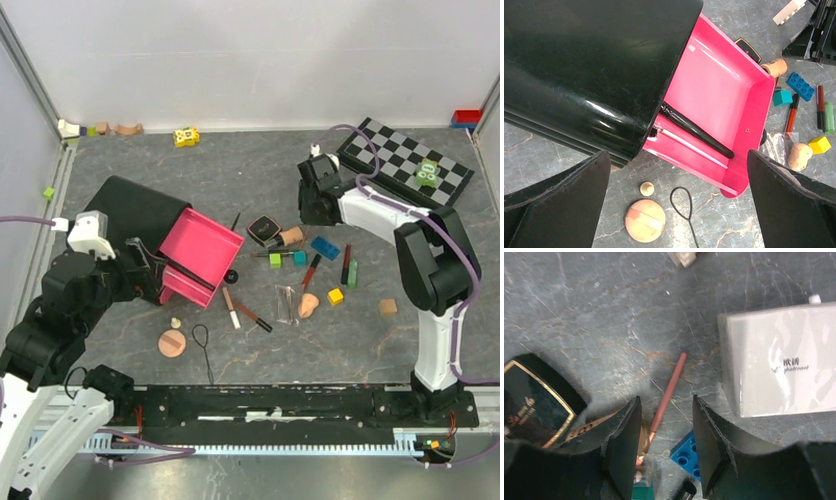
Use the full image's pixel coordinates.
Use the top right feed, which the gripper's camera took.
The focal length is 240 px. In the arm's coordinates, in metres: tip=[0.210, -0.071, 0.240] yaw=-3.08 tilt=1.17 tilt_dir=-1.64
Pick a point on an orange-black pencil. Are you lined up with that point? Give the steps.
Orange-black pencil: pixel (791, 117)
Going straight down, the gripper lands at: (633, 176)
Gap right in the image ~ 0.308 m
Gap up in the image ~ 0.117 m
Image right, in the arm's axes = (cos(yaw), sin(yaw)) = (cos(-3.08), sin(-3.08)) = (-0.998, -0.062)
Image up, in the arm's axes = (-sin(yaw), cos(yaw)) = (0.062, -0.998)
Move = gap right * image right + gap up * image up = 0.308 * (-0.998, -0.062) + 0.117 * (0.062, -0.998) = (-0.300, -0.136) m
Target = tip + move = (0.210, -0.071) + (-0.300, -0.136) = (-0.090, -0.207) m
Length of the move = sqrt((-0.300)**2 + (-0.136)**2) = 0.329 m
Lined up (within 0.02 m)? 0.329 >= 0.02, so no
